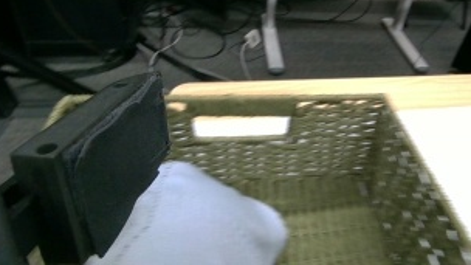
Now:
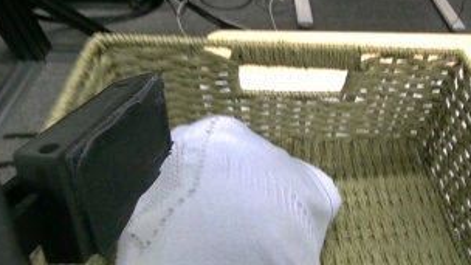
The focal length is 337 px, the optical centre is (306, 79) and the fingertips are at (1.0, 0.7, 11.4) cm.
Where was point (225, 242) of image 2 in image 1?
out of view
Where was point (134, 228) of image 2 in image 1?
out of view
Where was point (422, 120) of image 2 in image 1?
[362, 156]
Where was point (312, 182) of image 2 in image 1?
[258, 216]
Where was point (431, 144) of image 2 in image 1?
[372, 178]
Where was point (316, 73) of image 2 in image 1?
[261, 120]
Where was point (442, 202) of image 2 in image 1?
[381, 230]
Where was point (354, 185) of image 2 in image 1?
[303, 219]
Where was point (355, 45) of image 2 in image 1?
[291, 95]
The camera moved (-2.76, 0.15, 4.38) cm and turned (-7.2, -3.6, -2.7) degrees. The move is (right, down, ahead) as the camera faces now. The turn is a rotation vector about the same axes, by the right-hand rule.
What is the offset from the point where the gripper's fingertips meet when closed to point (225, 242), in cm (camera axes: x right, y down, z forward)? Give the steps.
Same point in image 1: out of view, so can't triangulate
Estimated depth ≈ 15.6 cm
Right of the camera = (x - centre x) * depth / focal length = (225 - 306) * 15.6 / 337 = -3.7 cm
Down from the camera = (y - centre y) * depth / focal length = (242 - 79) * 15.6 / 337 = 7.5 cm
From the fingertips = (right, down, depth) - fingertips = (-3.7, 7.5, 15.6) - (1.0, 0.7, 11.4) = (-4.7, 6.8, 4.2) cm
Between the fingers? no
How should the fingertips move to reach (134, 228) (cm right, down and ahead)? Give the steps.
Same point in image 1: out of view, so can't triangulate
Estimated depth ≈ 16.4 cm
Right of the camera = (x - centre x) * depth / focal length = (134 - 306) * 16.4 / 337 = -8.4 cm
Down from the camera = (y - centre y) * depth / focal length = (228 - 79) * 16.4 / 337 = 7.3 cm
From the fingertips = (right, down, depth) - fingertips = (-8.4, 7.3, 16.4) - (1.0, 0.7, 11.4) = (-9.4, 6.6, 5.0) cm
Between the fingers? no
